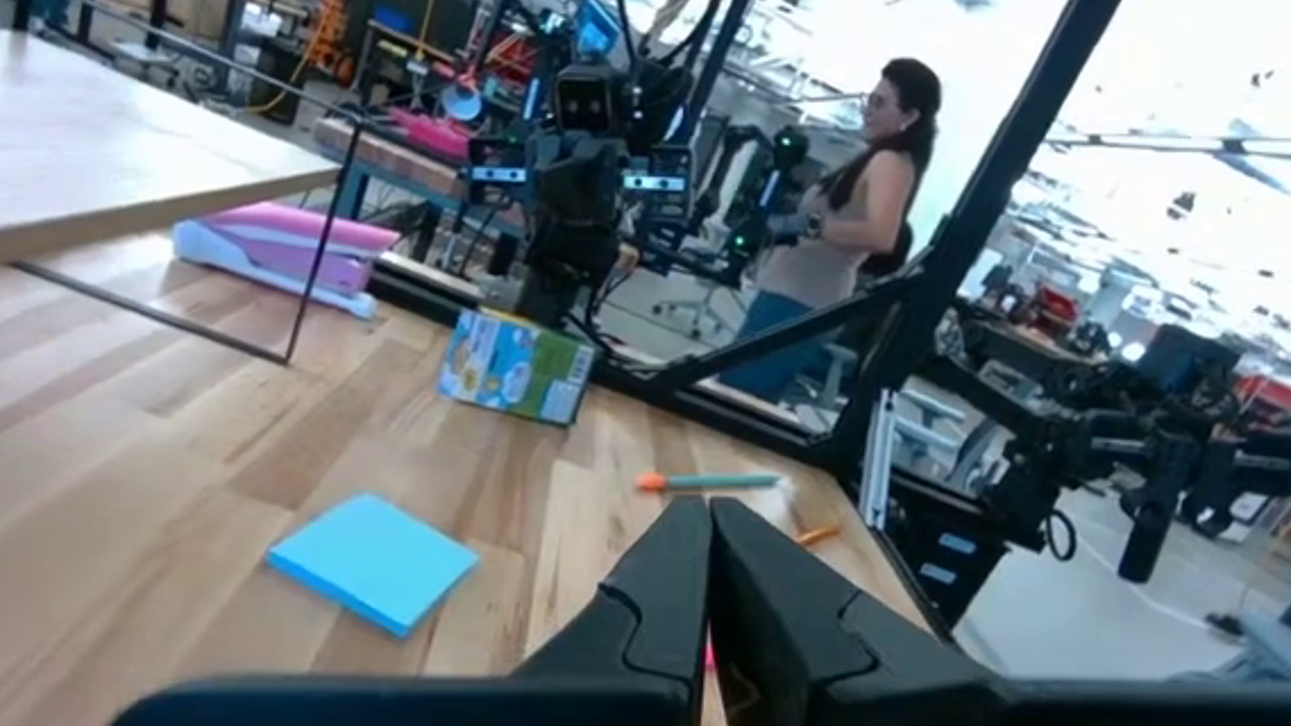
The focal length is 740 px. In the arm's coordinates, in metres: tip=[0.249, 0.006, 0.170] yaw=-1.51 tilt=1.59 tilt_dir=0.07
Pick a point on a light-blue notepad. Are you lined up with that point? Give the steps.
Light-blue notepad: pixel (366, 554)
Spot straight below the gripper: below the picture
Error right in the picture ≈ -0.088 m
Error up in the picture ≈ 0.231 m
Picture right, in the arm's axes = (cos(yaw), sin(yaw)) = (cos(-1.51), sin(-1.51)) = (0.061, -0.998)
Picture up, in the arm's axes = (-sin(yaw), cos(yaw)) = (0.998, 0.061)
Move = error right × picture right + error up × picture up = -0.088 × (0.061, -0.998) + 0.231 × (0.998, 0.061) = (0.225, 0.102) m
Goal = tip + move = (0.249, 0.006) + (0.225, 0.102) = (0.474, 0.108) m
Length of the move = √(0.225² + 0.102²) = 0.247 m
Lined up (within 0.02 m)? 0.247 ≥ 0.02, so no
